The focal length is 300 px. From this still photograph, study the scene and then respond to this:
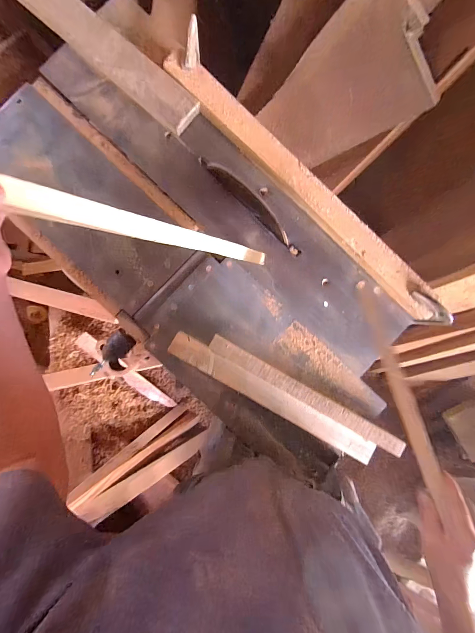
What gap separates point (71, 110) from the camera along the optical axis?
625mm

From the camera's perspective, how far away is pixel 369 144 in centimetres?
75.8

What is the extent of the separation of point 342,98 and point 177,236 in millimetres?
586

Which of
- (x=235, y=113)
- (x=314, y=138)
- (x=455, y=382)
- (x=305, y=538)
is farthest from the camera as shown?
(x=455, y=382)

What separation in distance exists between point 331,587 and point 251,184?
0.635 metres

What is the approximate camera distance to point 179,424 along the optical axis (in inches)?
48.23

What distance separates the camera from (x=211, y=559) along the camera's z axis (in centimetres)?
24.1

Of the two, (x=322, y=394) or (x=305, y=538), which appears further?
(x=322, y=394)

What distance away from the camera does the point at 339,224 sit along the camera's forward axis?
589mm

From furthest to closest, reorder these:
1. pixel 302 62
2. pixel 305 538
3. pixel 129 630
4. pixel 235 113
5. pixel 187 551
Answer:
pixel 302 62 → pixel 235 113 → pixel 305 538 → pixel 187 551 → pixel 129 630

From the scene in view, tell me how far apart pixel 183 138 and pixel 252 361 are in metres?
0.482

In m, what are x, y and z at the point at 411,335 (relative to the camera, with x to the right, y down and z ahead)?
(0.571, 0.062, 0.970)

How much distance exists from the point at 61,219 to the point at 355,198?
0.890 m

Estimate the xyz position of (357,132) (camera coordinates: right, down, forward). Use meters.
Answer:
(0.301, -0.460, 0.741)

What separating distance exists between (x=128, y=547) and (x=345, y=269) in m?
0.574

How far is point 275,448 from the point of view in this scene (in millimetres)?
617

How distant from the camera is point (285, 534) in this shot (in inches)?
11.63

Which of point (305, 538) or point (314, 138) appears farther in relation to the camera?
point (314, 138)

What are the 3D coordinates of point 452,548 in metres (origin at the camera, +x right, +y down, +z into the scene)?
(0.295, 0.318, 0.406)

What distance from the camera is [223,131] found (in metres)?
0.600

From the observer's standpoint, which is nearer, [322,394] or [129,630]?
[129,630]

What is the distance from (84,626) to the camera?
0.188 meters

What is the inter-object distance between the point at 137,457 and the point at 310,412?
752mm
